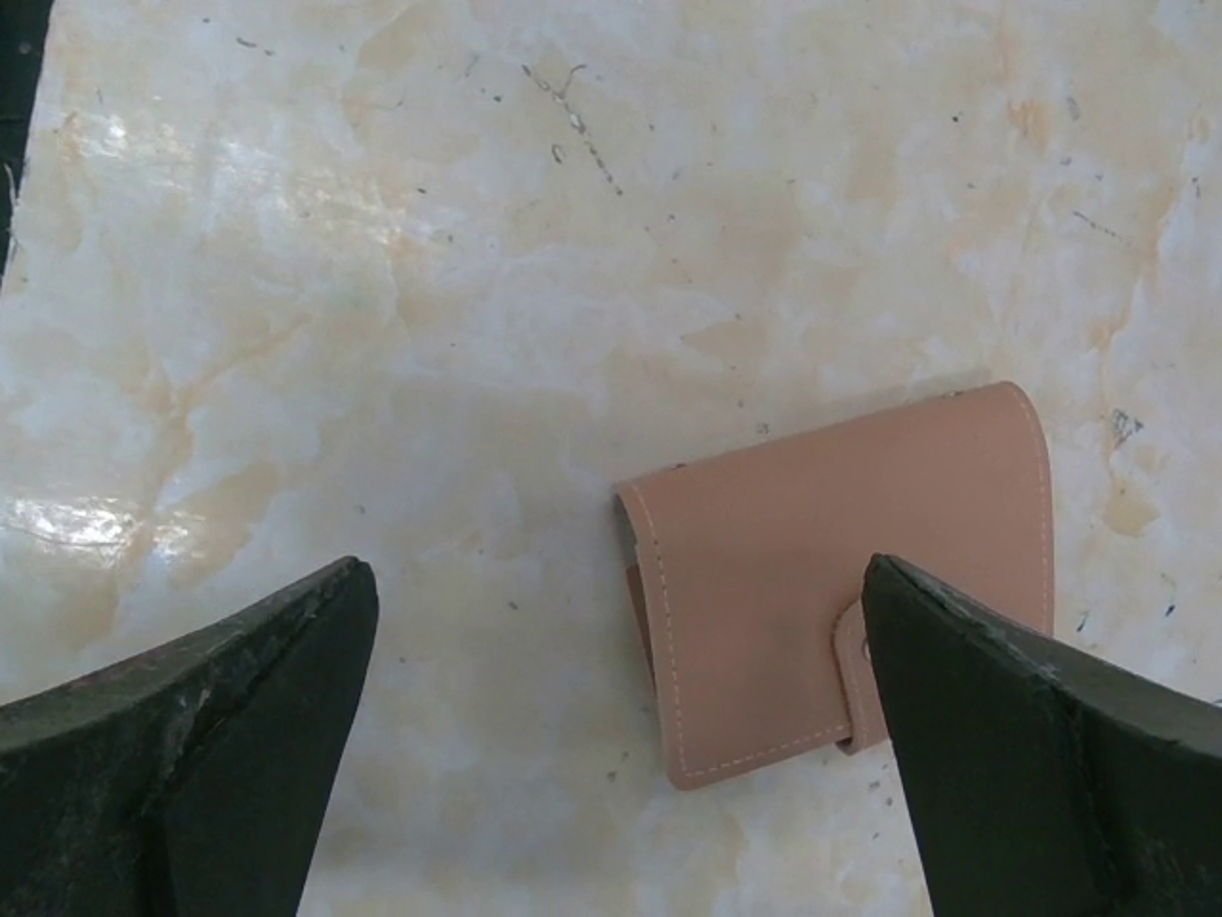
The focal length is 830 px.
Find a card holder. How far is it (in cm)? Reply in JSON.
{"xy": [917, 482], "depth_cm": 18.7}
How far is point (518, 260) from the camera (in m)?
0.176
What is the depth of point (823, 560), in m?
0.180
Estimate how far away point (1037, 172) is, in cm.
21.2
